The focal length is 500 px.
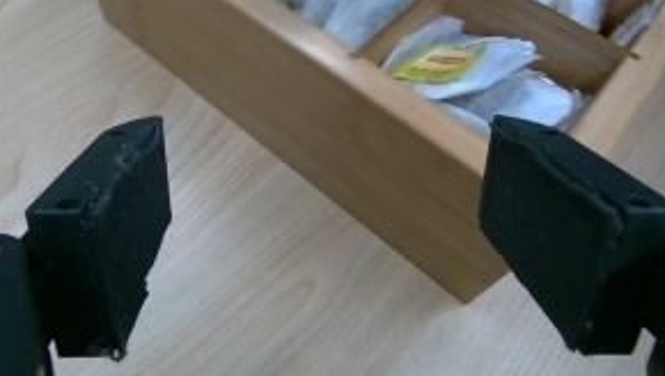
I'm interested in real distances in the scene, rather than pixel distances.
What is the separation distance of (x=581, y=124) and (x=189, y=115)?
162 millimetres

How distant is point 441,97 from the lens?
167 millimetres

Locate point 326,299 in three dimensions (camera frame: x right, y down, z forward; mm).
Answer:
(-3, 44, 199)

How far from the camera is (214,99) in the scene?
0.753ft

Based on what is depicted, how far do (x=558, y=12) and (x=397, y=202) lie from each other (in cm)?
9.0

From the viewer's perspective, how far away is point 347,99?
16.3cm

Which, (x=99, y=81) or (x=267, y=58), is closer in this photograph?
(x=267, y=58)

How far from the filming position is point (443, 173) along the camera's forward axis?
15.7 centimetres

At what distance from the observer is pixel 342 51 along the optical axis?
0.163m

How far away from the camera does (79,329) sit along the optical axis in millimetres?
74

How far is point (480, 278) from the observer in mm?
184

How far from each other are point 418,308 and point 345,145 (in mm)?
72

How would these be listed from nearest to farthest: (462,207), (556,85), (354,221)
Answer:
(462,207), (556,85), (354,221)

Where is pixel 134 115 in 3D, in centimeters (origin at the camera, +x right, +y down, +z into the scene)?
(-9.4, -3.4, 22.6)

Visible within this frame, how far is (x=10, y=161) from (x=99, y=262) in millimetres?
175

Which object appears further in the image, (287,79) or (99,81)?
(99,81)

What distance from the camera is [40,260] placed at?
70 millimetres

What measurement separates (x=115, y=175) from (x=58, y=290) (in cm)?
1.9

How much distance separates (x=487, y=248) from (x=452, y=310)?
4.5 centimetres

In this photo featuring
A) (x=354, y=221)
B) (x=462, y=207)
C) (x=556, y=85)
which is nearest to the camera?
(x=462, y=207)

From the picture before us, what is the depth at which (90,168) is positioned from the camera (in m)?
0.079

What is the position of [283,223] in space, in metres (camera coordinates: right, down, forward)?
(-0.021, 0.015, 0.211)

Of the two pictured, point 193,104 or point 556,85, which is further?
point 193,104
